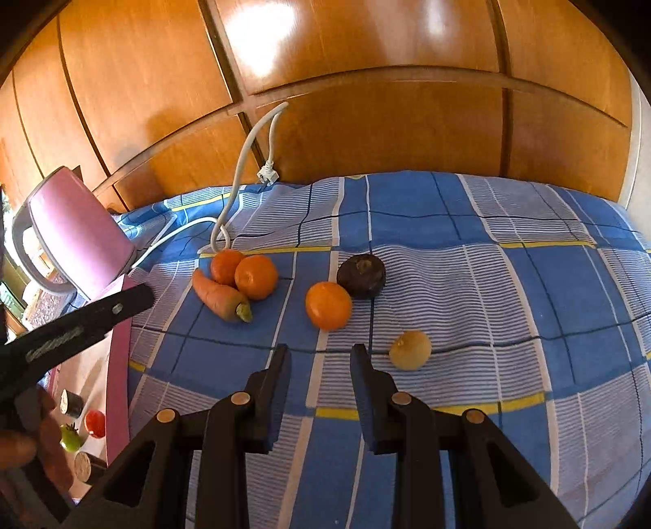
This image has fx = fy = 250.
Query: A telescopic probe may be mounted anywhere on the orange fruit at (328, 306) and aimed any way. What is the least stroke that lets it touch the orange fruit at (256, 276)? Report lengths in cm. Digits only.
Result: 4.3
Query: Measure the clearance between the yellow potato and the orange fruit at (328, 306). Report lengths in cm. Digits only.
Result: 3.9
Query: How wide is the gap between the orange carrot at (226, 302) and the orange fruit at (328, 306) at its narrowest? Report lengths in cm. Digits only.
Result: 4.9
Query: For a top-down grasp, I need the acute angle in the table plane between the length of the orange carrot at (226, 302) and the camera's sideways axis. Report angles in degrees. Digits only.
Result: 34
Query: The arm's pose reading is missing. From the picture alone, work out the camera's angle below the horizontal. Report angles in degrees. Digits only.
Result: 44
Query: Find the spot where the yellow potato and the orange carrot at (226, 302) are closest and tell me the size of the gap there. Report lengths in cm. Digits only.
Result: 11.3
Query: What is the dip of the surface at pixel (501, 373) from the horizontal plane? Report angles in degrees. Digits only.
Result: 0
